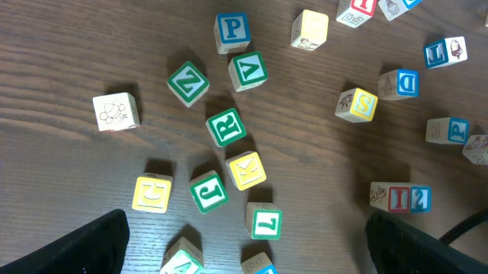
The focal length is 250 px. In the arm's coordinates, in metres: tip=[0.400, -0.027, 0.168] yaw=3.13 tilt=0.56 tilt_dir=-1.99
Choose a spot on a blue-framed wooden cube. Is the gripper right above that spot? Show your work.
Blue-framed wooden cube: at (231, 27)
Where the gripper would land: (208, 179)
Error right in the picture ≈ 0.019 m
Error up in the picture ≈ 0.149 m
Picture right, in the arm's axes = (cos(yaw), sin(yaw)) = (cos(3.13), sin(3.13)) = (-1.000, 0.012)
Picture up, in the arm's axes = (-sin(yaw), cos(yaw)) = (-0.012, -1.000)
Move = error right * picture right + error up * picture up = 0.019 * (-1.000, 0.012) + 0.149 * (-0.012, -1.000) = (-0.021, -0.149) m
Target = tip + move = (0.400, -0.027) + (-0.021, -0.149) = (0.379, -0.176) m
Distance to move = sqrt((-0.021)^2 + (-0.149)^2) = 0.150 m
Lined up (within 0.02 m)? 0.150 >= 0.02, so no
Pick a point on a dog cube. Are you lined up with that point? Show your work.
Dog cube: at (310, 23)
Where the gripper would land: (208, 179)
Error right in the picture ≈ 0.104 m
Error up in the picture ≈ 0.163 m
Picture right, in the arm's axes = (cos(yaw), sin(yaw)) = (cos(3.13), sin(3.13)) = (-1.000, 0.012)
Picture up, in the arm's axes = (-sin(yaw), cos(yaw)) = (-0.012, -1.000)
Move = error right * picture right + error up * picture up = 0.104 * (-1.000, 0.012) + 0.163 * (-0.012, -1.000) = (-0.106, -0.162) m
Target = tip + move = (0.400, -0.027) + (-0.106, -0.162) = (0.294, -0.189) m
Distance to move = sqrt((-0.106)^2 + (-0.162)^2) = 0.194 m
Lined up (within 0.02 m)? 0.194 >= 0.02, so no
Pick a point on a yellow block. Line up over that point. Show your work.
Yellow block: at (153, 185)
Where the gripper would land: (208, 179)
Error right in the picture ≈ -0.050 m
Error up in the picture ≈ -0.004 m
Picture right, in the arm's axes = (cos(yaw), sin(yaw)) = (cos(3.13), sin(3.13)) = (-1.000, 0.012)
Picture up, in the arm's axes = (-sin(yaw), cos(yaw)) = (-0.012, -1.000)
Move = error right * picture right + error up * picture up = -0.050 * (-1.000, 0.012) + (-0.004) * (-0.012, -1.000) = (0.050, 0.003) m
Target = tip + move = (0.400, -0.027) + (0.050, 0.003) = (0.450, -0.024) m
Distance to move = sqrt(0.050^2 + 0.003^2) = 0.050 m
Lined up to begin with (within 0.02 m)? 0.050 >= 0.02, so no
